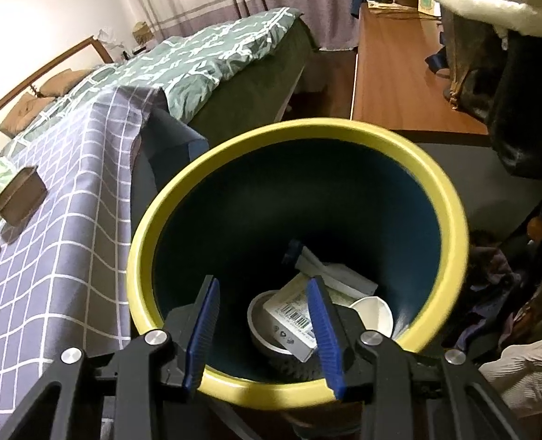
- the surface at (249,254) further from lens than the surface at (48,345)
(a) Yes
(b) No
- (a) Yes
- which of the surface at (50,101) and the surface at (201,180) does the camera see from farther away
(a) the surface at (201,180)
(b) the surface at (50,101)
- (b) the surface at (50,101)
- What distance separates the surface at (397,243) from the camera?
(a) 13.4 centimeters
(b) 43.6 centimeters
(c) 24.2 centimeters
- (c) 24.2 centimeters
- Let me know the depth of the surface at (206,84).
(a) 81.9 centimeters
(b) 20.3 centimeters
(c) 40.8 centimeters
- (a) 81.9 centimeters
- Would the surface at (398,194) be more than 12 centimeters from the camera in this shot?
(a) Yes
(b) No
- (a) Yes
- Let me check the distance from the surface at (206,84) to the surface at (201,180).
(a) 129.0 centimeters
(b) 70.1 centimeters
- (b) 70.1 centimeters
